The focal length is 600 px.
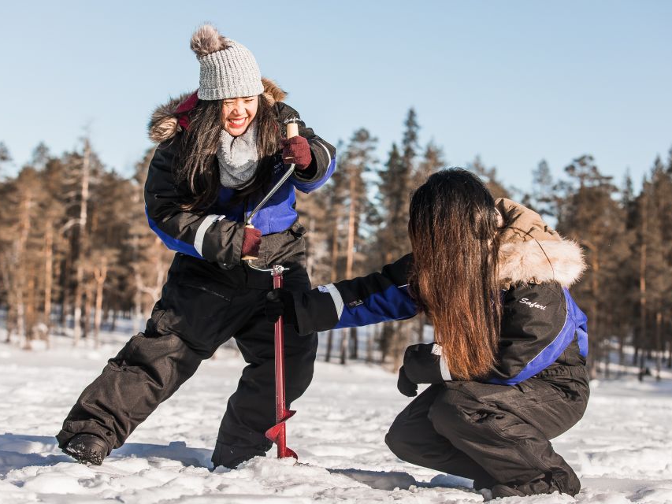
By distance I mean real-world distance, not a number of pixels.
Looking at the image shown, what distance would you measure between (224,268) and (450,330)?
1236 millimetres

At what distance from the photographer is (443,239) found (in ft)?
8.68

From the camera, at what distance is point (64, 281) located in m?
38.5

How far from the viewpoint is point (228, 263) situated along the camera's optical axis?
2939mm

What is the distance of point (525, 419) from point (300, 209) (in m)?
24.7

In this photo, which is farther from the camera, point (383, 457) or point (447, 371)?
point (383, 457)

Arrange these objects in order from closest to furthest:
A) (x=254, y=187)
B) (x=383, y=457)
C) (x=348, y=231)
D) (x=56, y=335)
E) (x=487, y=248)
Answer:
(x=487, y=248) → (x=254, y=187) → (x=383, y=457) → (x=348, y=231) → (x=56, y=335)

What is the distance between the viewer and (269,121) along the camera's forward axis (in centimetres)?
329

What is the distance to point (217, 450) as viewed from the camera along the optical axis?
3346 millimetres

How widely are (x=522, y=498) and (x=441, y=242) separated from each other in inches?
42.7

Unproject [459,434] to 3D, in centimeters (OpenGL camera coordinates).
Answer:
(54, -80, -264)

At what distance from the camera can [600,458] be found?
4086 mm

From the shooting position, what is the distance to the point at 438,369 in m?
2.68

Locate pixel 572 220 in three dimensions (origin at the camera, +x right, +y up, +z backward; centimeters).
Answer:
(1098, 145, -2783)

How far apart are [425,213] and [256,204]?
987 mm

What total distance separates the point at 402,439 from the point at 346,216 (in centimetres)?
2595

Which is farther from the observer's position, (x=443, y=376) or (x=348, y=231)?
(x=348, y=231)

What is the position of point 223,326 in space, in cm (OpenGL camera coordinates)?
(-62, -41, -328)

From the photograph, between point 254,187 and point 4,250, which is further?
point 4,250

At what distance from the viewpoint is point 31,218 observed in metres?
29.2

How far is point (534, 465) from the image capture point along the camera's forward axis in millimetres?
2530

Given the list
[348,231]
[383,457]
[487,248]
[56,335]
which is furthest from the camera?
[56,335]

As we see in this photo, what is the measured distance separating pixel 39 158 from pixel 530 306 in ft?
171
